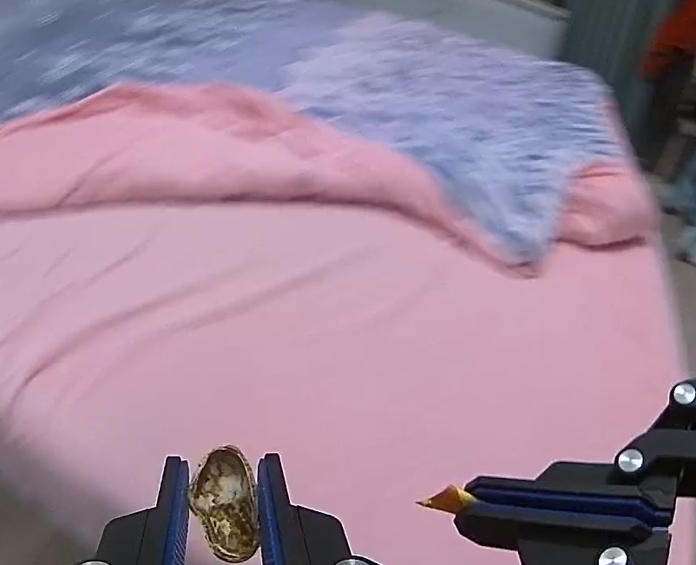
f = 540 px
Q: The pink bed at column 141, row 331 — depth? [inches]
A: I'd say 23.0 inches.
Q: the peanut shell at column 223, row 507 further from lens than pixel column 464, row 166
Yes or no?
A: no
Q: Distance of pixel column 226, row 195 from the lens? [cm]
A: Somewhere near 81.2 centimetres.
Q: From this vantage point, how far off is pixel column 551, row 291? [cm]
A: Looks like 76.2 centimetres.
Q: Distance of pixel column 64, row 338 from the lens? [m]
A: Around 0.554 metres.
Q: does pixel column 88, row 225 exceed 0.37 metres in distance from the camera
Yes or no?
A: yes
